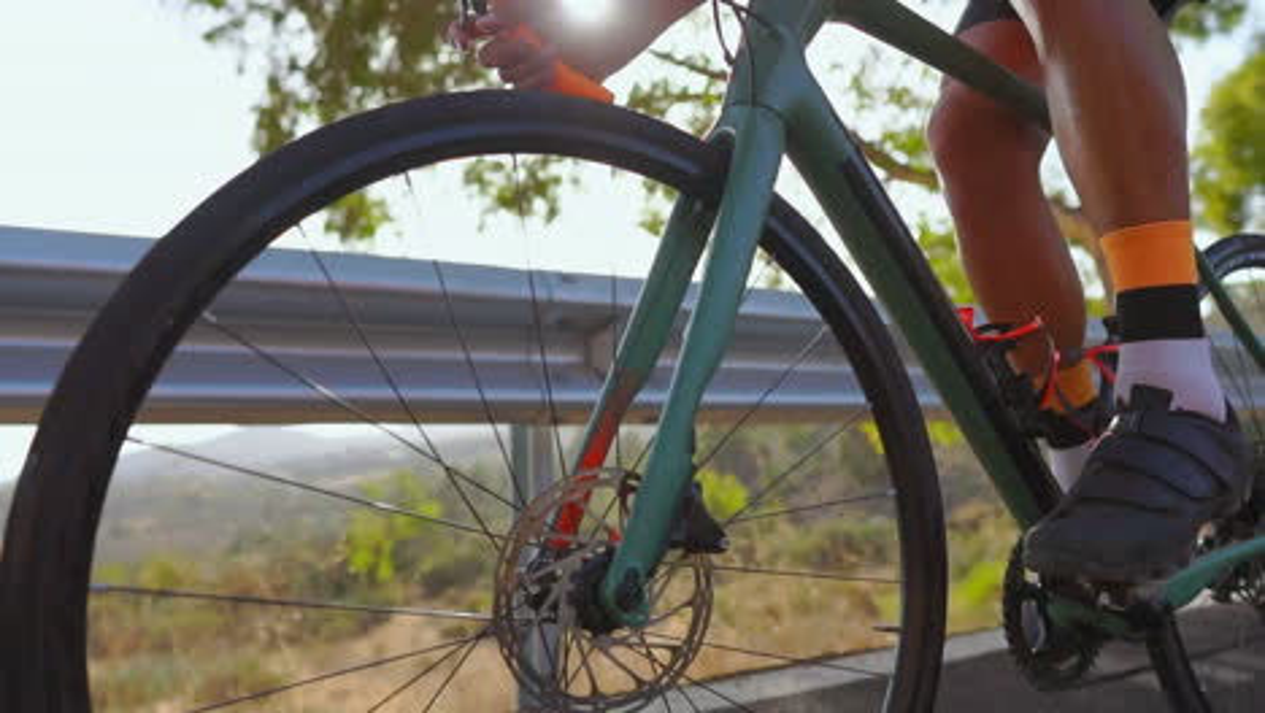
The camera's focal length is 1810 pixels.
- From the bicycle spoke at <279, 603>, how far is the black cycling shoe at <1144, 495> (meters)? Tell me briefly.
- Around 0.64 m, point to point.
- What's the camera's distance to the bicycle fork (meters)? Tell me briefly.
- Approximately 1.25 m.
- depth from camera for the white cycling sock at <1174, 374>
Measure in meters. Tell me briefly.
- 1.40 m from the camera.
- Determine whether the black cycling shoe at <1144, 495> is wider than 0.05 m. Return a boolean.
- true
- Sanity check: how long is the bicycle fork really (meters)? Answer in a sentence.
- That's around 0.37 m.
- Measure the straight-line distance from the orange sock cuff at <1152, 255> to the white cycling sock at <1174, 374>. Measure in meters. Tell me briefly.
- Straight line: 0.09 m.
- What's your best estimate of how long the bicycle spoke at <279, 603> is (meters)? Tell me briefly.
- Looks like 0.27 m.
